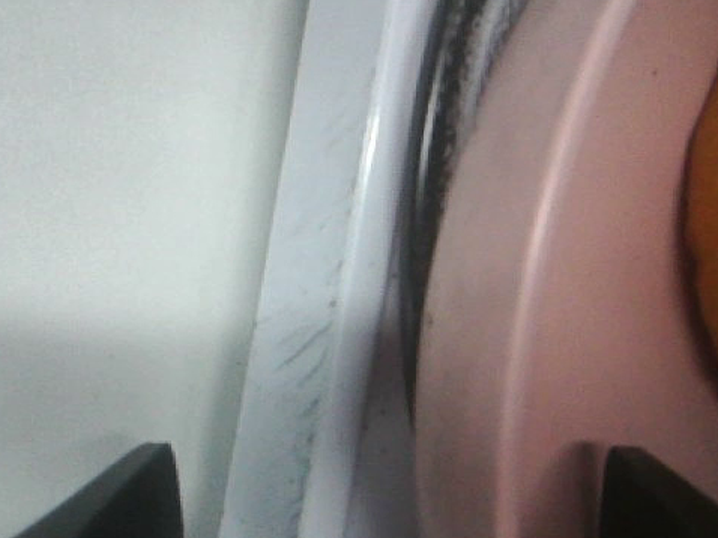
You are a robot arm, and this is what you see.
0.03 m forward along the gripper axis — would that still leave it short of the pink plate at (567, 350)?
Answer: no
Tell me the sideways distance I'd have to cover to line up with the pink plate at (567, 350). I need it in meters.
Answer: Approximately 0.030 m to the right.
